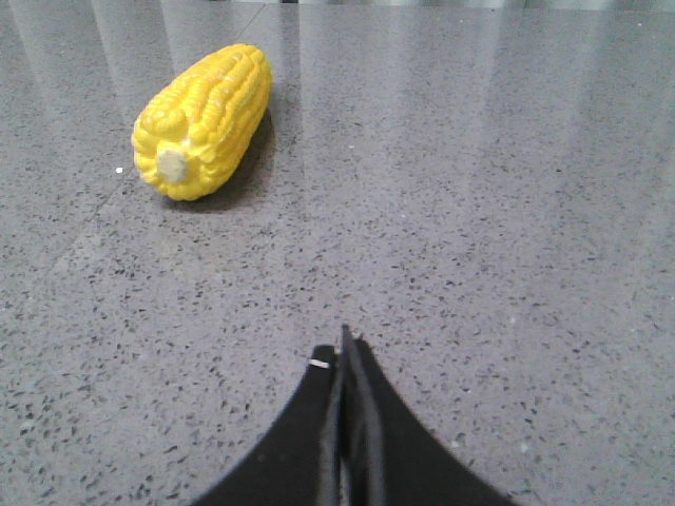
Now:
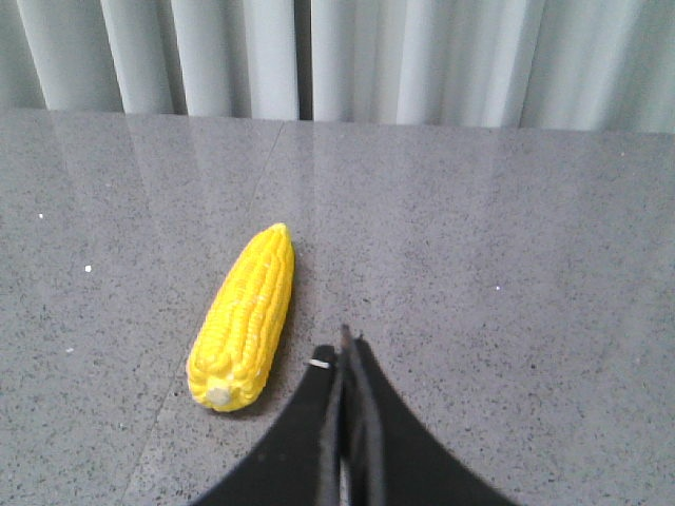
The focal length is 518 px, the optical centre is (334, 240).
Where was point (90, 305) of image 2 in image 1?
[27, 125]
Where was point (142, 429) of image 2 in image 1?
[79, 220]
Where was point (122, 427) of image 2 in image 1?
[54, 219]
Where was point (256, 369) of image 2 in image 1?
[220, 135]
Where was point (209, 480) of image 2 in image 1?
[159, 260]
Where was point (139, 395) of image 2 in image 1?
[78, 194]
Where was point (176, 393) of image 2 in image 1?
[124, 192]
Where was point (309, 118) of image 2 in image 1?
[294, 5]
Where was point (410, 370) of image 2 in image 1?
[411, 174]
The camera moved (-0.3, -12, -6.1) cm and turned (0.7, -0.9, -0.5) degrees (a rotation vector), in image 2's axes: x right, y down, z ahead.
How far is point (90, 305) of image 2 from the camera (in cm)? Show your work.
In image 1: (27, 125)
Lens distortion: small
With the camera's turn undone = (27, 125) rotated by (-0.7, 0.9, 0.5) degrees = (40, 130)
Shift in y = 130 − 305 = -175 px
Pixels from centre = 130 − 240 = -110 px
Depth = (focal length × move down − pixels from centre × move ahead) / shift = (518 × (-12) − (-110) × (-6.1)) / (-175) = (-6216 − 671) / (-175) = -6887 / (-175) = 39.4 cm
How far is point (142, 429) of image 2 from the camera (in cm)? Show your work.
In image 1: (79, 220)
Lens distortion: small
With the camera's turn undone = (79, 220) rotated by (-0.7, 0.9, 0.5) degrees = (89, 224)
Shift in y = 224 − 429 = -205 px
Pixels from centre = 224 − 240 = -16 px
Depth = (focal length × move down − pixels from centre × move ahead) / shift = (518 × (-12) − (-16) × (-6.1)) / (-205) = (-6216 − 97.6) / (-205) = -6313.6 / (-205) = 30.8 cm
